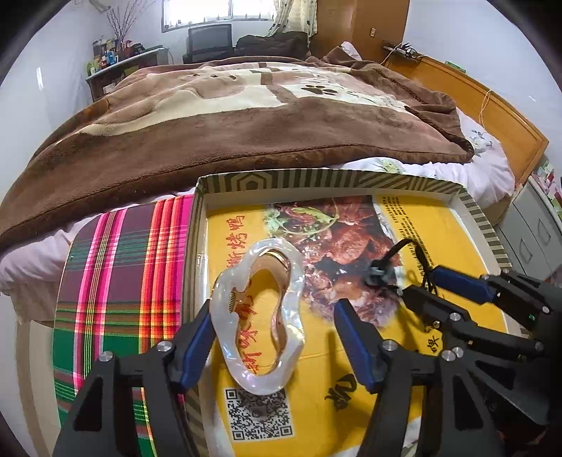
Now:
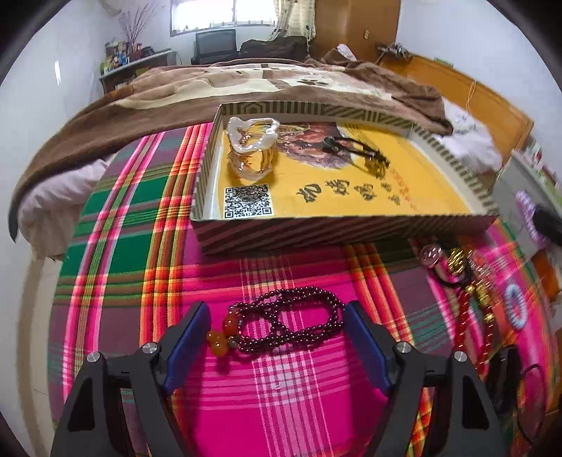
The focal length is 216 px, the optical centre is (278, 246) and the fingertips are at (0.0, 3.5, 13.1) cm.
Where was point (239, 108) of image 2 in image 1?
[229, 182]
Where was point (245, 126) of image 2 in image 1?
[241, 287]
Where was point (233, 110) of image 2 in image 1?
[219, 186]
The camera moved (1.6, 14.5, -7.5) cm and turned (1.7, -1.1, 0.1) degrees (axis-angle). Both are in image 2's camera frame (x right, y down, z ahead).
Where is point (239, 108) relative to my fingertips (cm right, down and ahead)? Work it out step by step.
In image 1: (229, 182)
Lens distortion: too large to triangulate
Depth ~ 25.6 cm
Right of the camera ~ -5.5 cm
Down from the camera ~ -19.5 cm
Offset = (right, down, depth) - fingertips = (-5.5, -19.5, 25.6) - (0.0, 3.5, 13.1) = (-5.5, -23.0, 12.5) cm
Is that point where the fingertips would close? no
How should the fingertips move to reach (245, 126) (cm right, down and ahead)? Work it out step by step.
In image 1: (241, 287)
Lens distortion: too large to triangulate
Depth ~ 19.3 cm
Right of the camera ~ -3.4 cm
Down from the camera ~ -12.1 cm
Offset = (right, down, depth) - fingertips = (-3.4, -12.1, 19.3) - (0.0, 3.5, 13.1) = (-3.4, -15.6, 6.2) cm
Is that point where the fingertips would close? no
